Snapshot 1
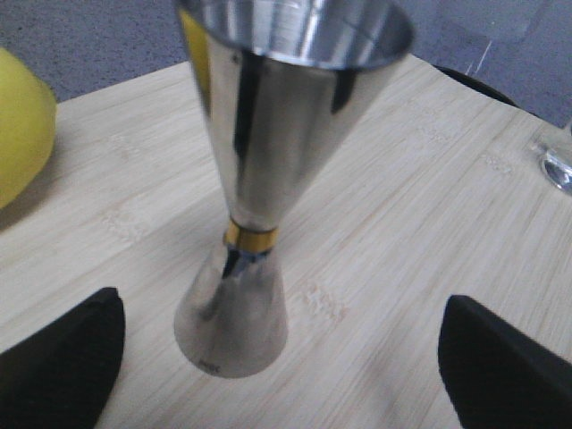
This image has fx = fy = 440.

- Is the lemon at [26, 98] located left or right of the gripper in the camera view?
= left
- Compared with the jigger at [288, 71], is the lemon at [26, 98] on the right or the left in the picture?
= left
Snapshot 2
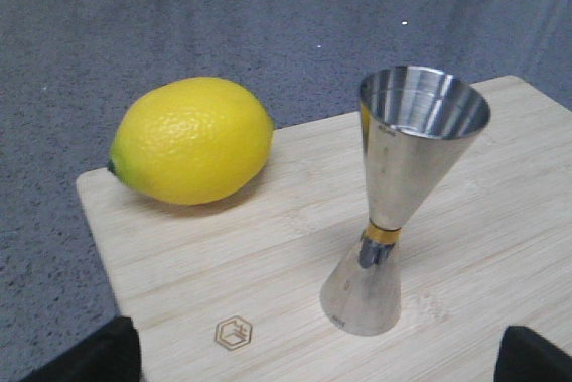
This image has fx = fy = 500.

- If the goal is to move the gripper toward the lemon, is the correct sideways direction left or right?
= left
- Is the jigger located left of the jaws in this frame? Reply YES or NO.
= NO
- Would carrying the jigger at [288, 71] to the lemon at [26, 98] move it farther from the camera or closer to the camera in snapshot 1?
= farther
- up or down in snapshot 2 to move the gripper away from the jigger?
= down
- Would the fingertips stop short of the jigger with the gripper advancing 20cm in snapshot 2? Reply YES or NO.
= NO
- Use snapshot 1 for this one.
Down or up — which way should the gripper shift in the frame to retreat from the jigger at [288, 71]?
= down
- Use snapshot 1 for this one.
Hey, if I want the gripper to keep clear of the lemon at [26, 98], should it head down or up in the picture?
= down
